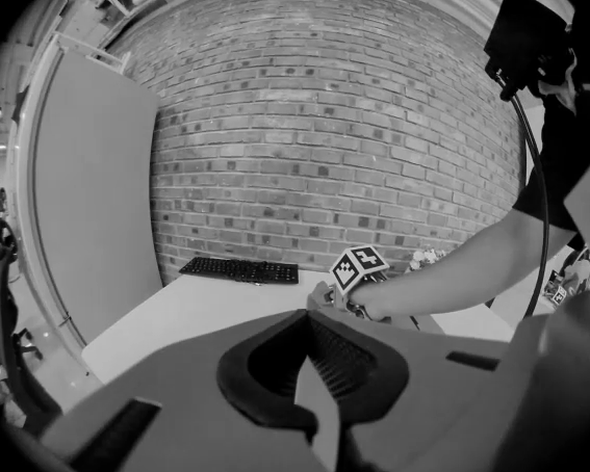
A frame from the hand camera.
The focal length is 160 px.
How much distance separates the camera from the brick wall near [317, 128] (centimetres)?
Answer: Approx. 51.1 cm
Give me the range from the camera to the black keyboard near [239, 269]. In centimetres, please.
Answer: Approx. 55.7 cm
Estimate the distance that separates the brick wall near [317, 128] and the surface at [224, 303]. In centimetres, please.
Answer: Approx. 66.3 cm
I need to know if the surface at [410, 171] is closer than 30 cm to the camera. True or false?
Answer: False
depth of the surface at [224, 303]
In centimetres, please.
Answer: Approx. 41.2 cm
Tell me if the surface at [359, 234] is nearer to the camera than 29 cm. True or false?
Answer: False
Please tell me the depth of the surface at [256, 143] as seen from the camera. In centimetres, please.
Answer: Approx. 54.8 cm
